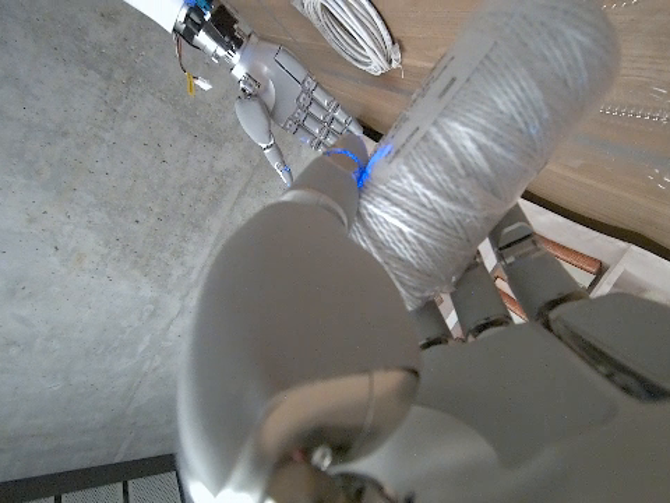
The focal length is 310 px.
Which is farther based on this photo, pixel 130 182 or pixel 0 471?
pixel 0 471

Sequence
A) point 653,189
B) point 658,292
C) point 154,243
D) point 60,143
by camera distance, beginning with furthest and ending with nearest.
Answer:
point 154,243
point 60,143
point 658,292
point 653,189

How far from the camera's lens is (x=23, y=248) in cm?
83.4

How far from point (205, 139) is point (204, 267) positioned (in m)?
0.397

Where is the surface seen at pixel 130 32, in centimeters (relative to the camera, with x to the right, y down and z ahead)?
(-46.2, -45.5, 76.3)

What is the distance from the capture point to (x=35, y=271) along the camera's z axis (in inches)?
34.19

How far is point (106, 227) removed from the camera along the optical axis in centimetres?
90.6

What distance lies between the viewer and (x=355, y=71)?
0.633 metres

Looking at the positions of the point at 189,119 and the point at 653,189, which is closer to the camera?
the point at 653,189

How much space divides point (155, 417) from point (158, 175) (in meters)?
0.930

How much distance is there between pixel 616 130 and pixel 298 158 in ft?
2.978

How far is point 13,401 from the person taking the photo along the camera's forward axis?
3.230ft

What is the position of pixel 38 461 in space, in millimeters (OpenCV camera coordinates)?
(-1016, 669, 1111)

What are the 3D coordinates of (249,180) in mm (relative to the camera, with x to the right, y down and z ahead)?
(-277, -210, 1051)

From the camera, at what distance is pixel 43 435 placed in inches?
42.62

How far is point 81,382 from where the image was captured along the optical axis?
106.7 centimetres

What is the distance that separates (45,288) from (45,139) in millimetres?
376

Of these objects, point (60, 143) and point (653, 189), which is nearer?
point (653, 189)

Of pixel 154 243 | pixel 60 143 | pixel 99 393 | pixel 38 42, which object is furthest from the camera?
pixel 99 393

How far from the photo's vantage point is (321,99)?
499mm

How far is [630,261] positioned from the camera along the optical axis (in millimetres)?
408

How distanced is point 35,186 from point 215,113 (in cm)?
44.9

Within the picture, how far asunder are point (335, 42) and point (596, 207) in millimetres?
455
